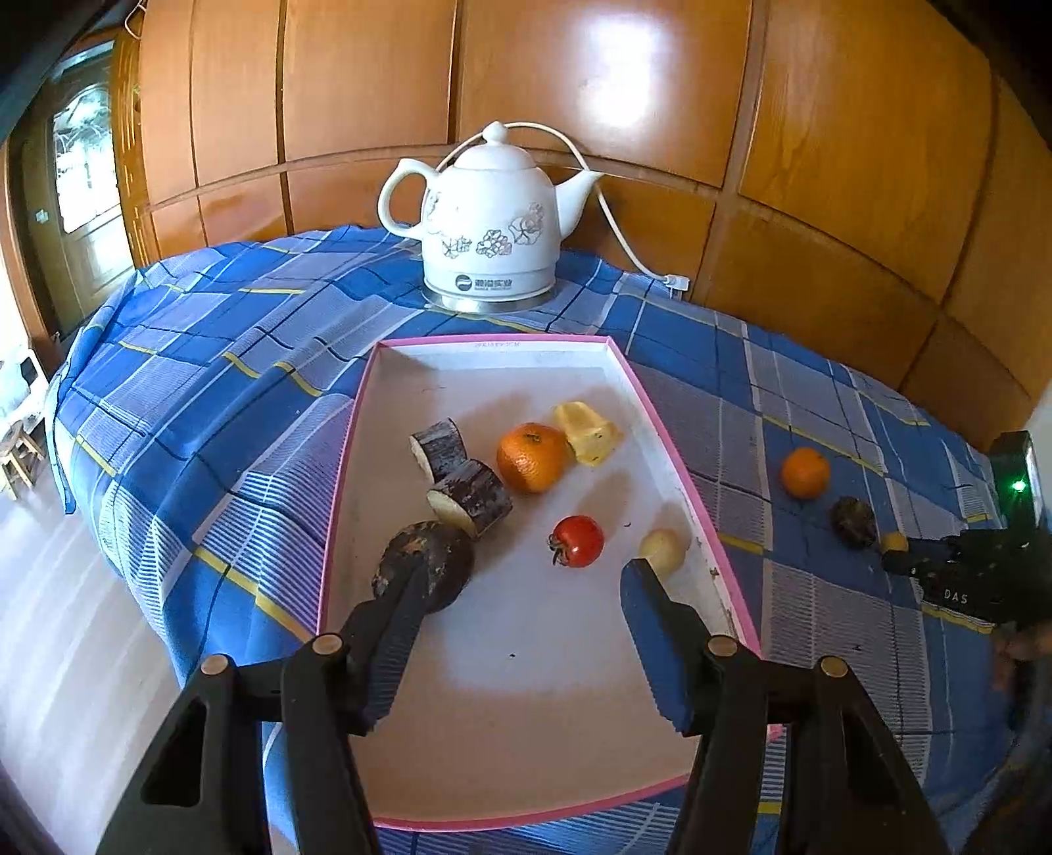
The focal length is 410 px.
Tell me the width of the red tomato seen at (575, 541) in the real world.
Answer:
around 27 mm
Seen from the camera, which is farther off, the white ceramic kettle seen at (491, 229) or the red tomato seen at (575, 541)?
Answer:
the white ceramic kettle
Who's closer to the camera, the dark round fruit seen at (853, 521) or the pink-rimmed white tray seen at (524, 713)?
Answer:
the pink-rimmed white tray
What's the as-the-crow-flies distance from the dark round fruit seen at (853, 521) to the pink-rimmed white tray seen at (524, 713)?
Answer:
around 265 mm
